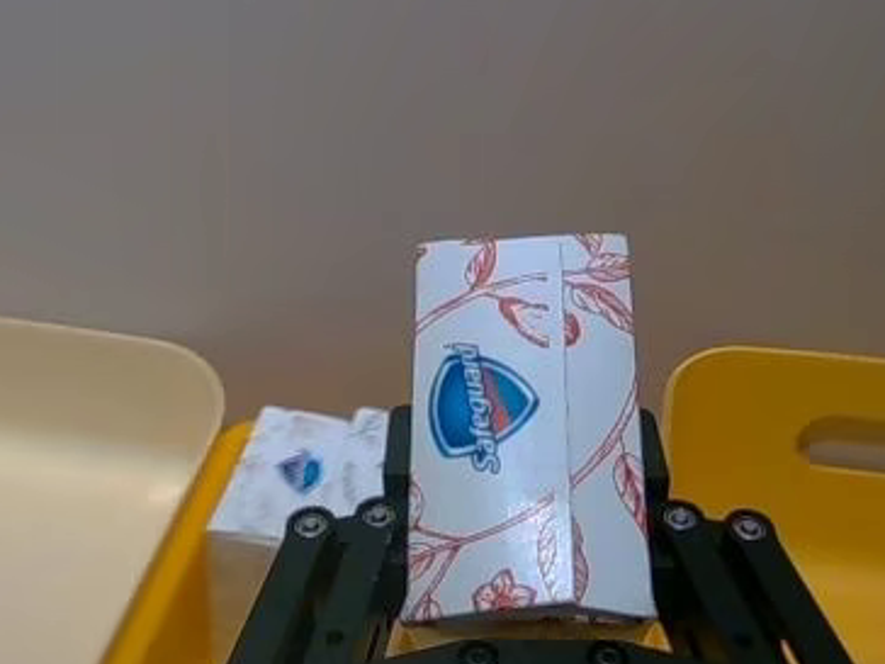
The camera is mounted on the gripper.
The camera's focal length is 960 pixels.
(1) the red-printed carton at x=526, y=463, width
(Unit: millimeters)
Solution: 34
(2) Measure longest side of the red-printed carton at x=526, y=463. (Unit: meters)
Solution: 0.057
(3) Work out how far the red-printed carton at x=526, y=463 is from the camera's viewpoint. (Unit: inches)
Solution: 5.6
